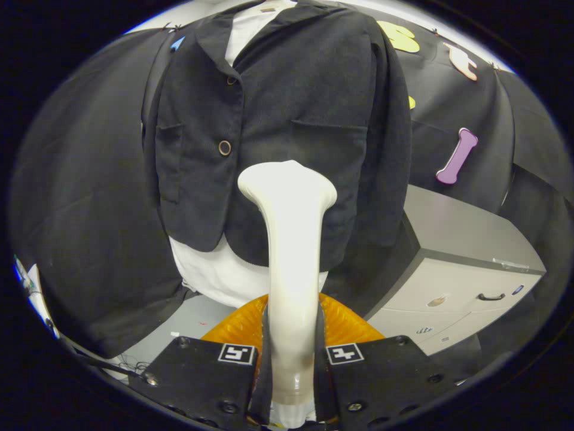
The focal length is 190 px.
Operator: how far apart the white shirt @ (207, 272) and the spot at (149, 279)
Tell me briefly.
Robot: Roughly 913 mm in a straight line.
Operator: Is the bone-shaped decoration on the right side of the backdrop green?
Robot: No, it's purple.
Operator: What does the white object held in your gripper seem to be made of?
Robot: It seems to be made of smooth, hard plastic.
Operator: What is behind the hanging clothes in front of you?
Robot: Dark fabric with some colourful shapes on it hangs behind the clothes.
